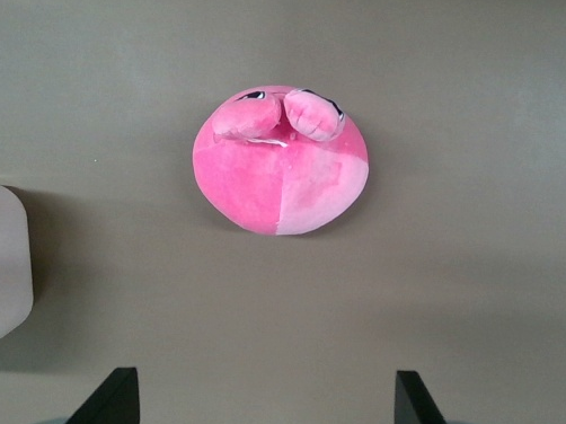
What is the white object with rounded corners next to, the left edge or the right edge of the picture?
The white object is next to the left edge of the picture.
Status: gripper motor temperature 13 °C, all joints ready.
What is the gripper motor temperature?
13 °C
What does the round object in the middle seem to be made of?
Soft plush fabric
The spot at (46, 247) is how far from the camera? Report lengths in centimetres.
58.7 centimeters
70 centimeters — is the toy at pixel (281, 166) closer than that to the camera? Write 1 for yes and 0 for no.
1
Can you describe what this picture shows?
A pink plush toy lies on a plain grey surface, with part of a white object at the left and two dark gripper fingers at the bottom.
